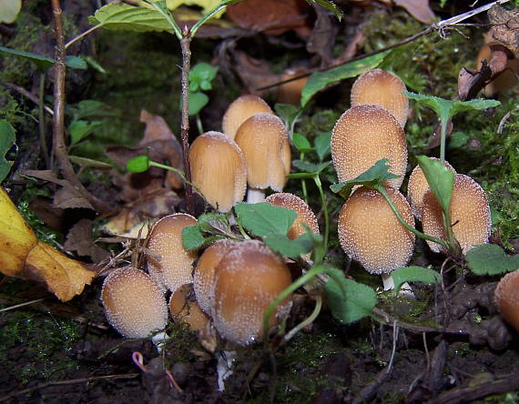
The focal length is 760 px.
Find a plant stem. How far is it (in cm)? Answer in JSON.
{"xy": [43, 122], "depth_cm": 26.3}
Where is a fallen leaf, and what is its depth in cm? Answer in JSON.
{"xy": [84, 241], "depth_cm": 25.6}
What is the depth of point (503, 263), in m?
0.200
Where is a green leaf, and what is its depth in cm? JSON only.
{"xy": [451, 106], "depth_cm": 22.0}
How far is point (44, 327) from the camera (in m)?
0.230
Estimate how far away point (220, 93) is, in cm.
32.4
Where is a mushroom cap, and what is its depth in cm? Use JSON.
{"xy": [249, 291], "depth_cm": 18.8}
